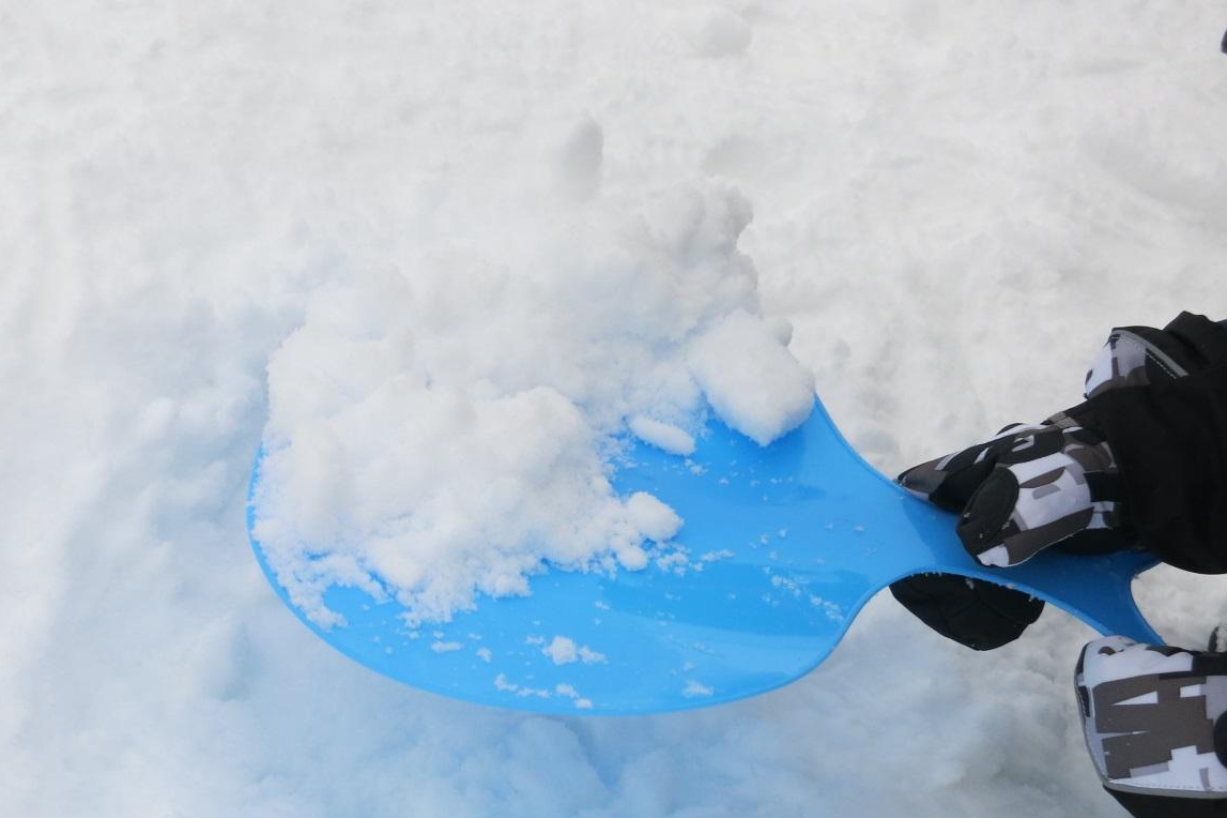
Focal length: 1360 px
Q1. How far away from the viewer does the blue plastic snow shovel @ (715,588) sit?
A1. About 780 millimetres

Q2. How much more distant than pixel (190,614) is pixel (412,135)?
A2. About 230 millimetres

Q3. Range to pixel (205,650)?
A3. About 831 millimetres

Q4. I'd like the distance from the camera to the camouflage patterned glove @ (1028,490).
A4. About 734 millimetres

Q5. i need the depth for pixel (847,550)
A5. About 791 millimetres

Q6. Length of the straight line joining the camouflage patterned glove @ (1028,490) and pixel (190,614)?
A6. About 495 millimetres

